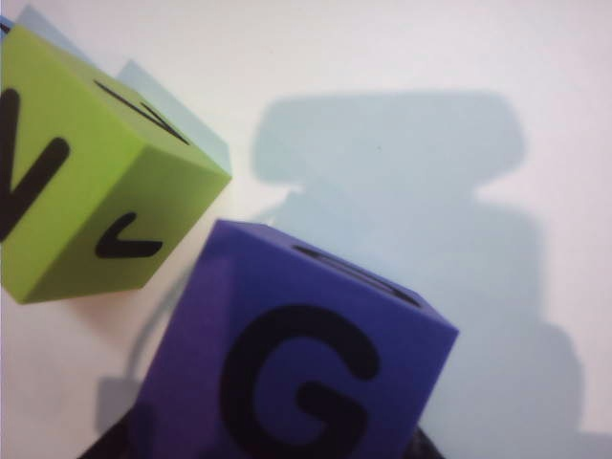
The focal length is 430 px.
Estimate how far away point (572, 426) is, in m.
0.123
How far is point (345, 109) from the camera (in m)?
0.140
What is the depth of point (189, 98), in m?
0.152
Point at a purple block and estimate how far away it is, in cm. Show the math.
Position in the image: (296, 354)
Endpoints: (168, 326), (410, 435)
Size in pixels = sqrt((410 - 168)^2 + (435 - 326)^2) = 265 px
Actual size ≈ 4.9 cm
Depth = focal length * actual size / size in pixels = 430 * 4.9 / 265 = 8.0 cm
